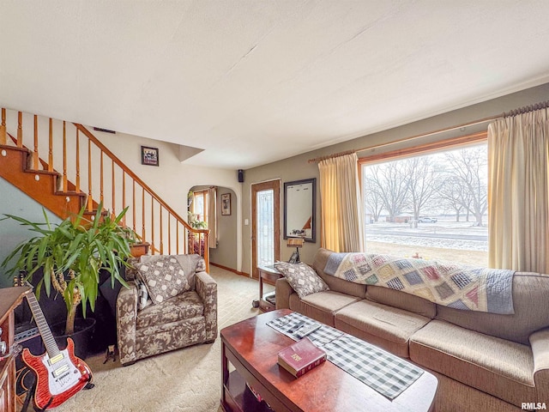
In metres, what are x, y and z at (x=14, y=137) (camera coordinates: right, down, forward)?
(-3.00, -0.79, 2.72)

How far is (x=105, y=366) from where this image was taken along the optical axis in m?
2.06

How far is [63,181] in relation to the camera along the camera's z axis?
8.77 feet

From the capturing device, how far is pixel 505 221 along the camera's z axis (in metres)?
1.94

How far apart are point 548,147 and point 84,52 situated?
3.27 metres

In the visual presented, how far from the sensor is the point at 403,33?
1299 millimetres

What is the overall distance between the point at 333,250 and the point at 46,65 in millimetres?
3228

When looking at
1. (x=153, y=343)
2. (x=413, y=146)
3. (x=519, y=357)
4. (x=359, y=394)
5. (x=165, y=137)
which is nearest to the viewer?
(x=359, y=394)

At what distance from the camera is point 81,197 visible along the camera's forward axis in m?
2.76

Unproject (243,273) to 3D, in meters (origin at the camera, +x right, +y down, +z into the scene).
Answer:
(-0.69, 1.48, 5.18)

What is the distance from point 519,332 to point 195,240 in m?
6.11

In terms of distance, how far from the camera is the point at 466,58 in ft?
4.98

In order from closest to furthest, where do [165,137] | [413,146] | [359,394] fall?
[359,394] → [413,146] → [165,137]

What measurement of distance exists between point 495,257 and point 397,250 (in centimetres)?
90

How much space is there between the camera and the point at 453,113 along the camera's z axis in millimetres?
2277

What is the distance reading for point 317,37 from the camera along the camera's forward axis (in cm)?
132

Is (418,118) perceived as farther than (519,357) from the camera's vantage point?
Yes

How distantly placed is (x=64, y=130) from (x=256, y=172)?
2922 mm

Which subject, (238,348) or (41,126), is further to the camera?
(41,126)

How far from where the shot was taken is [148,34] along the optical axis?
130cm

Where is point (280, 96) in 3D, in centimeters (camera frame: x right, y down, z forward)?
(5, -93, 200)

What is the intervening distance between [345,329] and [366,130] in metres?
2.18

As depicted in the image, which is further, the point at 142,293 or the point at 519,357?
the point at 142,293
